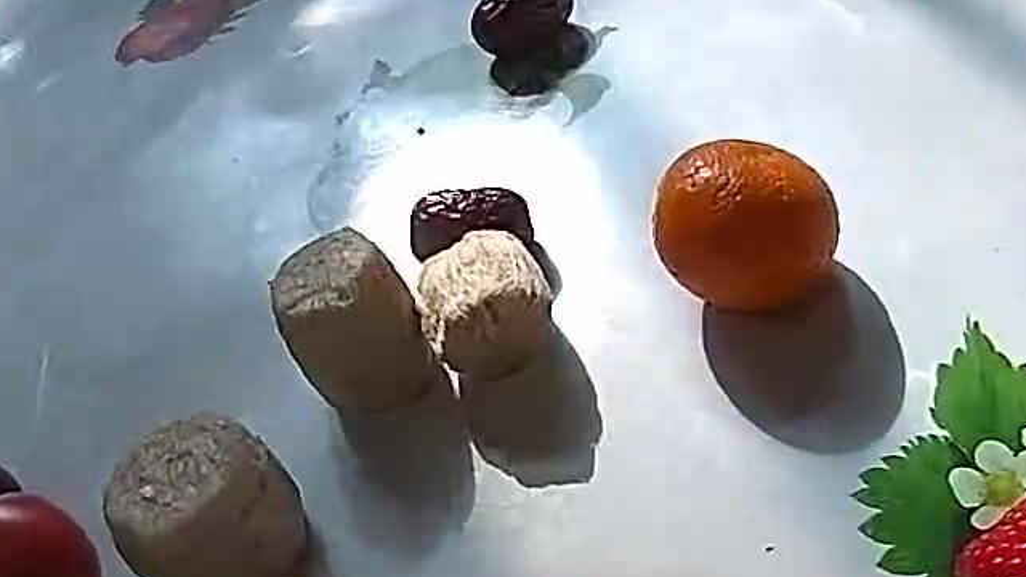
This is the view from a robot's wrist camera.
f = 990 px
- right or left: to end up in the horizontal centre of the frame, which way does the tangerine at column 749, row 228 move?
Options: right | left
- left
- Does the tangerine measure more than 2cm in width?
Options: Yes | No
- Yes
